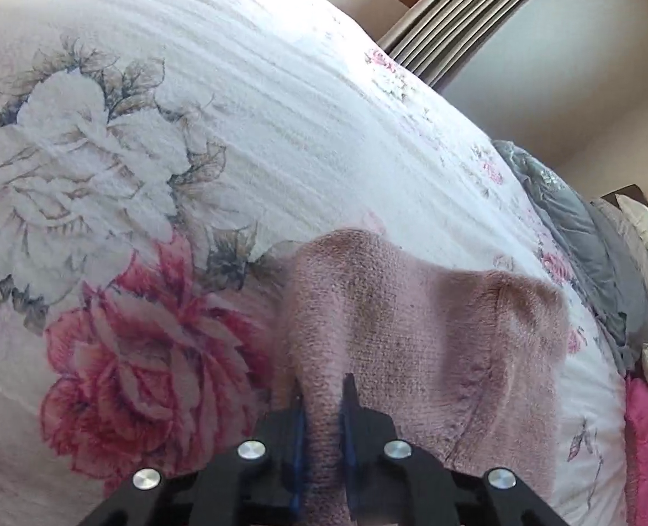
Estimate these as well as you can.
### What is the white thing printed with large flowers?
A bed cover or sheet

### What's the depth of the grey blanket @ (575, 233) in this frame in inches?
Its depth is about 31.7 inches.

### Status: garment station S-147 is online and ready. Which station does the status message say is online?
The station that is online is S-147.

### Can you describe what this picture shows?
A two-fingered gripper is at a soft pink knitted garment lying on a bed with a floral cover, with grey and bright pink fabric off to the right.

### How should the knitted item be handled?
Gently, without snagging or stretching it.

